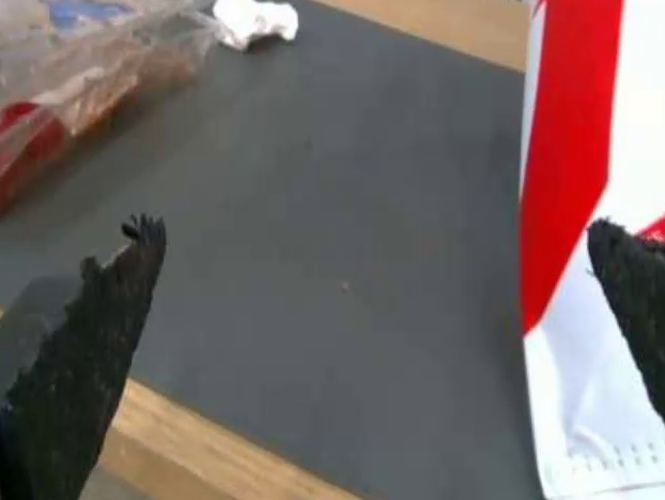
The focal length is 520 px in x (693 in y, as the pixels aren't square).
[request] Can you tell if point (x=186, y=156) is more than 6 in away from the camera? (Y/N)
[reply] Y
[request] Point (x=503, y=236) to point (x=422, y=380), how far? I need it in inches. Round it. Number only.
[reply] 5
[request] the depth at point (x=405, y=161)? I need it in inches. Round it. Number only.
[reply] 14
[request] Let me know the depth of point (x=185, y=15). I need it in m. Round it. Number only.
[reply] 0.35
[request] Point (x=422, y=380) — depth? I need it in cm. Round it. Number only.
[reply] 23
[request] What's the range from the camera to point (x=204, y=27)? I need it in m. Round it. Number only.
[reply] 0.36
